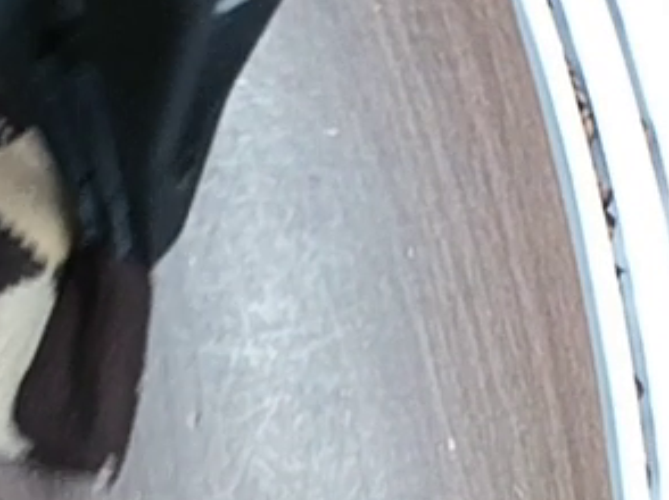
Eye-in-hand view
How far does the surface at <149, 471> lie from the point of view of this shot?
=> 6.2 in.
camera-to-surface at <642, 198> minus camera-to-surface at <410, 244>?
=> 1.7 in.
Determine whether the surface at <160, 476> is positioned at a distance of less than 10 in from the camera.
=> Yes.
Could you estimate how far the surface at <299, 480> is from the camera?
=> 6.8 in.
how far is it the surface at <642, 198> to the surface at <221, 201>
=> 5.6 in.
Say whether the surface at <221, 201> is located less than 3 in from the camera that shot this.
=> No.
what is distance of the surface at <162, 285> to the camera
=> 6.6 in.
